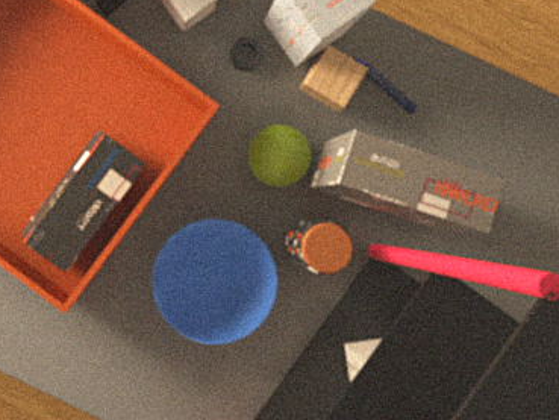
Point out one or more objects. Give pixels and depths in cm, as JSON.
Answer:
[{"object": "nut", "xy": [253, 46], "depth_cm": 129.2}, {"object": "box", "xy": [82, 200], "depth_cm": 119.0}]

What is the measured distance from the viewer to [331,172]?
3.899ft

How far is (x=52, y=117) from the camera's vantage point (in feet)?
4.198

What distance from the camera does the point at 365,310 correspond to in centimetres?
131.8

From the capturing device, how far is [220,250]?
1.302 metres

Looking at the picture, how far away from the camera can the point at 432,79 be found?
133.6 cm

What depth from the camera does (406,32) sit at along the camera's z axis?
1.333 m

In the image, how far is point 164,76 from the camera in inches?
47.88
